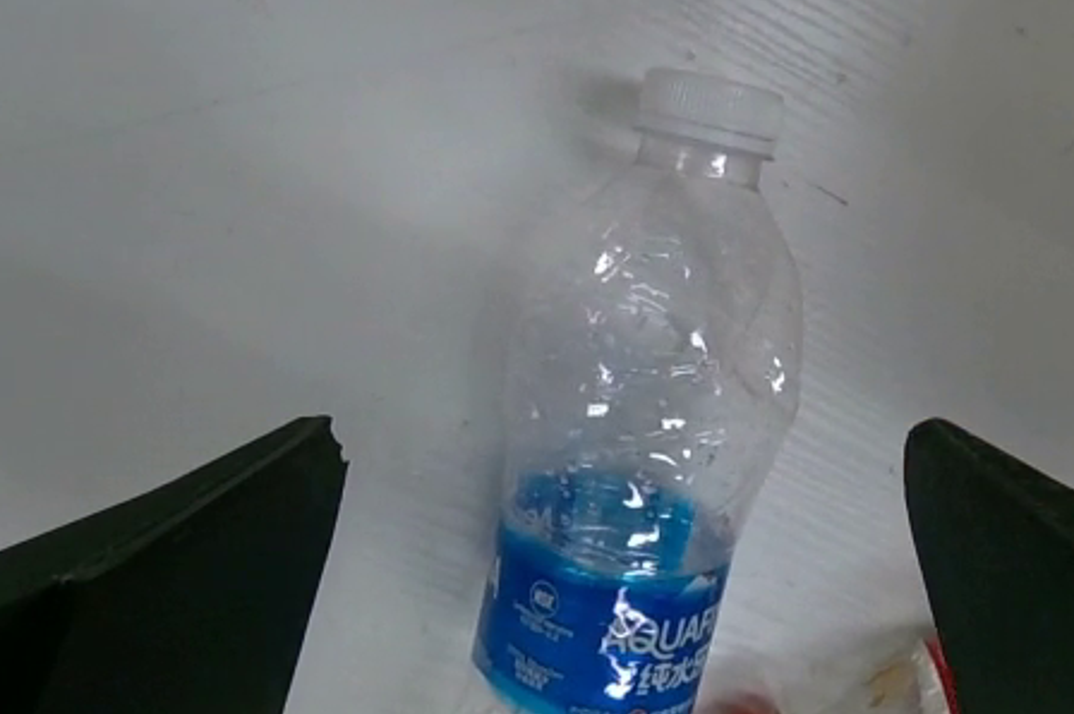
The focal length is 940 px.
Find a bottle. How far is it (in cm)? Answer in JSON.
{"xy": [653, 370], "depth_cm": 24.8}
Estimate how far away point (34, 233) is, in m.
0.221
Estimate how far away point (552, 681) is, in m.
0.206
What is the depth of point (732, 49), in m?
0.234
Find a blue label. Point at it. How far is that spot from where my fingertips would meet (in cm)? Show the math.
Where the fingertips would meet: pixel (619, 437), depth ≈ 14.9 cm
Blue label: pixel (598, 655), depth ≈ 20.4 cm
Forward = object depth − fingertip depth = 20.4 − 14.9 = 5.5 cm
Right of the fingertips ≈ -0.7 cm
Down from the fingertips ≈ 5.3 cm
Distance = √(forward² + right² + down²) = √(5.5² + (-0.7)² + 5.3²) = 7.7 cm
